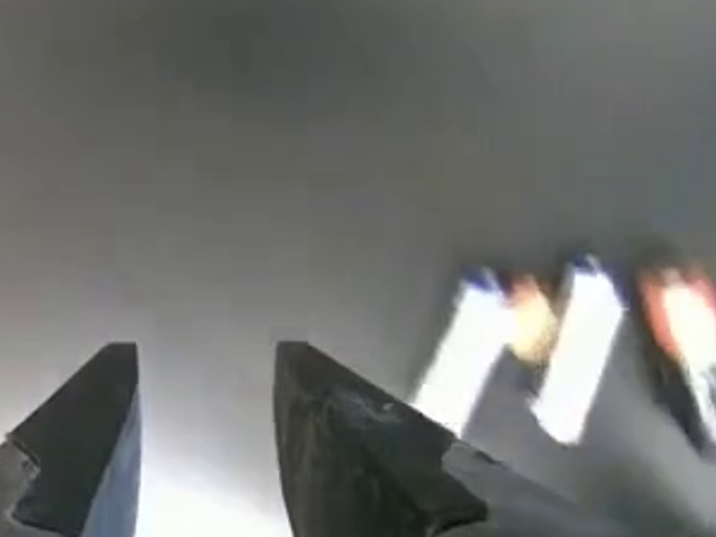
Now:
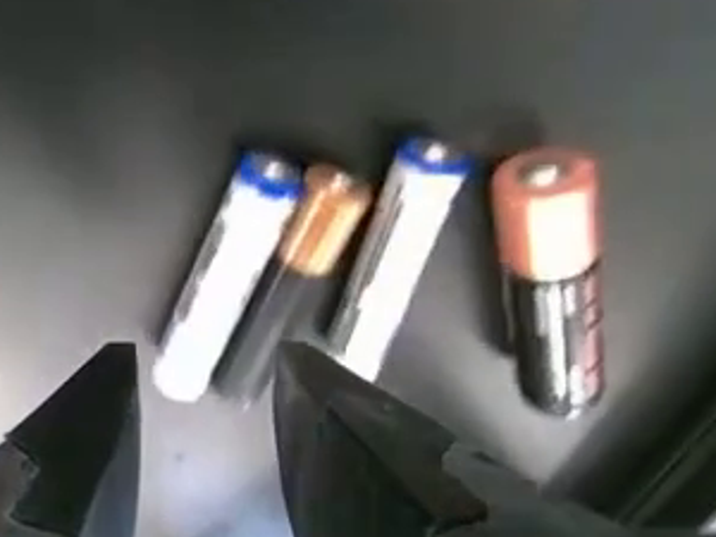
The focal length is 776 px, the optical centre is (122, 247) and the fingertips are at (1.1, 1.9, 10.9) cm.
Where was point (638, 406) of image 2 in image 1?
out of view
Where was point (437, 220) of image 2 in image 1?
[607, 317]
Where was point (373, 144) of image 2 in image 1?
[552, 258]
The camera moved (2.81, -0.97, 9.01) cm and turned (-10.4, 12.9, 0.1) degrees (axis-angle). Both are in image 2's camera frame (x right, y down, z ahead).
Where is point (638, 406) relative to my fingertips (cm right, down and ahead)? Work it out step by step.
Match in image 1: out of view, so can't triangulate
Depth by eye ≈ 15.3 cm
Right of the camera = (x - centre x) * depth / focal length = (638 - 122) * 15.3 / 776 = 10.2 cm
Down from the camera = (y - centre y) * depth / focal length = (406 - 247) * 15.3 / 776 = 3.1 cm
Offset = (right, down, depth) - fingertips = (10.2, 3.1, 15.3) - (1.1, 1.9, 10.9) = (9.1, 1.2, 4.4) cm
Would closing now pinch that exact spot? no
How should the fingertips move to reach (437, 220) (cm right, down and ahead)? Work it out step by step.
Match in image 1: (607, 317)
Lens distortion: too large to triangulate
Depth by eye ≈ 11.0 cm
Right of the camera = (x - centre x) * depth / focal length = (437 - 122) * 11.0 / 776 = 4.5 cm
Down from the camera = (y - centre y) * depth / focal length = (220 - 247) * 11.0 / 776 = -0.4 cm
Offset = (right, down, depth) - fingertips = (4.5, -0.4, 11.0) - (1.1, 1.9, 10.9) = (3.4, -2.3, 0.1) cm
Would closing now pinch that exact spot? no
